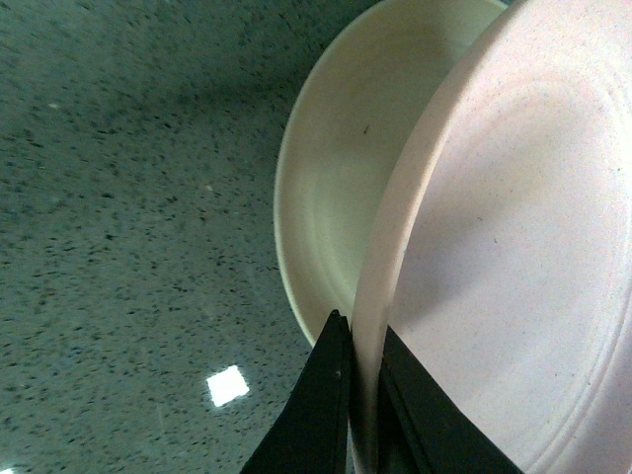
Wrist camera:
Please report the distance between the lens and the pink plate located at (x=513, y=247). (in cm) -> 14.1 cm.
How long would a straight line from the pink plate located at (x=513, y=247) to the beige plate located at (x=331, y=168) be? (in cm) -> 8.8 cm.
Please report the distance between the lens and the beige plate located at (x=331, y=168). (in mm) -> 189 mm.
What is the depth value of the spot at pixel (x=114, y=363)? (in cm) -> 16.2 cm.
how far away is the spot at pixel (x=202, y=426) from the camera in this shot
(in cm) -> 17.9 cm.
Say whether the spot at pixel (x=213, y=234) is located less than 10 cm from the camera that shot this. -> No.
